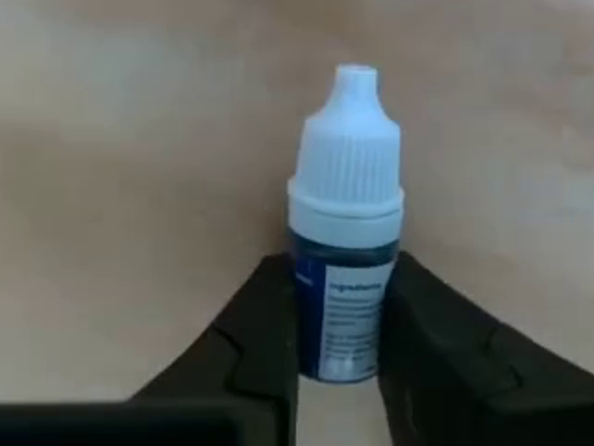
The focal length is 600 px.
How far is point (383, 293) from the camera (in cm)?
8.9
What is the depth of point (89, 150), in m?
0.098
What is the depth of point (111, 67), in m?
0.095
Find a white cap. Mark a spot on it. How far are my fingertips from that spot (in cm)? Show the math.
Where the fingertips would meet: pixel (327, 268), depth: about 11.0 cm
White cap: pixel (343, 187), depth: about 8.8 cm
Ahead = object depth - fingertip depth = 8.8 - 11.0 = -2.2 cm
Right of the fingertips: about 0.0 cm
Down from the fingertips: about -1.5 cm
Total distance = sqrt(ahead^2 + right^2 + down^2) = sqrt((-2.2)^2 + 0.0^2 + (-1.5)^2) = 2.7 cm
